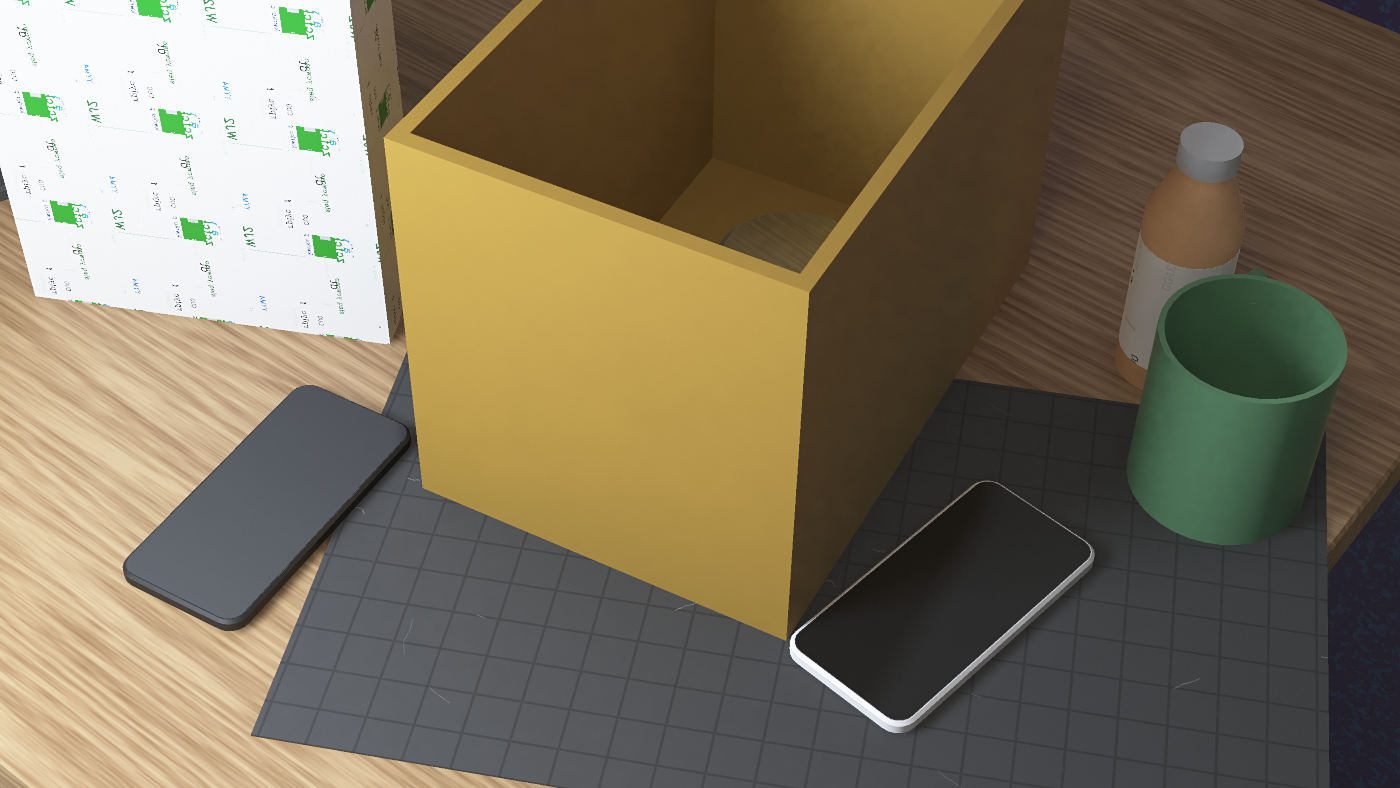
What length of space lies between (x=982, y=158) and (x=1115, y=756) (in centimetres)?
28.3

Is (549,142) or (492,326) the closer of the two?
(492,326)

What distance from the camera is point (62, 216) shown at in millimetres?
1145

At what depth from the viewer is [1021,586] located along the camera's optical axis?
3.436 feet

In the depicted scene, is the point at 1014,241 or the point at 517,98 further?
the point at 1014,241

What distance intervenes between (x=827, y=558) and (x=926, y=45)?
28.2 cm

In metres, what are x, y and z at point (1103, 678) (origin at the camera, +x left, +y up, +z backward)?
(-0.185, -0.130, -1.020)

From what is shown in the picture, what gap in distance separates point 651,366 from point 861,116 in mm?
304

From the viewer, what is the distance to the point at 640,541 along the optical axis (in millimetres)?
1038

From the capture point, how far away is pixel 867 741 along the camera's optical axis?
3.260 ft

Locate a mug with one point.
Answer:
(1223, 439)

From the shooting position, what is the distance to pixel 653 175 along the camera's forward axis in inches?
47.43

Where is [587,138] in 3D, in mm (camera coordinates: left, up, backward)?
(56, 127, -1110)

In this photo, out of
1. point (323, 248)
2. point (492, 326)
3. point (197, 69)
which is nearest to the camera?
point (492, 326)

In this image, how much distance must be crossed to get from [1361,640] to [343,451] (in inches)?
36.30

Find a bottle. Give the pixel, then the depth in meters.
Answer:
(1182, 236), 1.078 meters

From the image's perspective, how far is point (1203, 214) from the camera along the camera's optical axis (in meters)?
1.072

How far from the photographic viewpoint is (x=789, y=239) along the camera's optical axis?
1.174 m

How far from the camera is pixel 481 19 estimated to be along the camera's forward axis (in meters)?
1.373
